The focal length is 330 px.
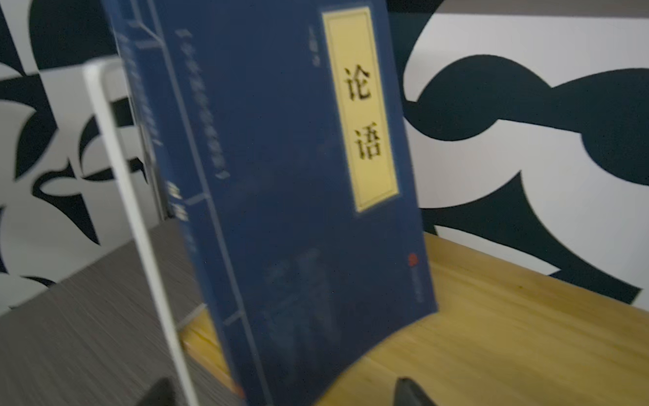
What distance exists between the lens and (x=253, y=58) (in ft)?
0.420

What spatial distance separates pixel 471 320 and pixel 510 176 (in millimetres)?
170

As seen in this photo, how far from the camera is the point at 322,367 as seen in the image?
17.3 centimetres

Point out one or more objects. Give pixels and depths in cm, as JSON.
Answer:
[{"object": "shelf", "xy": [551, 341], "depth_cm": 21.9}, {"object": "navy book", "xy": [297, 189], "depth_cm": 14.9}]

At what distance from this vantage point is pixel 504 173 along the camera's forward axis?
0.343 meters

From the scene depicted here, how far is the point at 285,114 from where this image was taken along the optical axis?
141mm

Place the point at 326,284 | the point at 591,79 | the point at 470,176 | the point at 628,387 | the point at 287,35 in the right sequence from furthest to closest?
the point at 470,176 → the point at 591,79 → the point at 628,387 → the point at 326,284 → the point at 287,35

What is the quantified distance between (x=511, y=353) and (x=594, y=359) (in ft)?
0.152

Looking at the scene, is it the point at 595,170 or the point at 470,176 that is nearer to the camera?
the point at 595,170

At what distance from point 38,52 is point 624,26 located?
2.183 ft

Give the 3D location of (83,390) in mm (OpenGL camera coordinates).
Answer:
(-288, -210, -361)

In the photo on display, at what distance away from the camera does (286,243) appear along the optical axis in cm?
14.8

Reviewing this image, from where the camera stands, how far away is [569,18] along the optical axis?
27.6 cm

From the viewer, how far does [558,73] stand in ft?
0.959

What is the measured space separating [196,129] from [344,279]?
0.104 m

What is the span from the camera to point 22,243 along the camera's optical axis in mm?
490

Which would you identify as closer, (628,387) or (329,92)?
(329,92)

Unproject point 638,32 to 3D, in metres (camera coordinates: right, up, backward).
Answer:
(0.219, 0.113, -0.262)
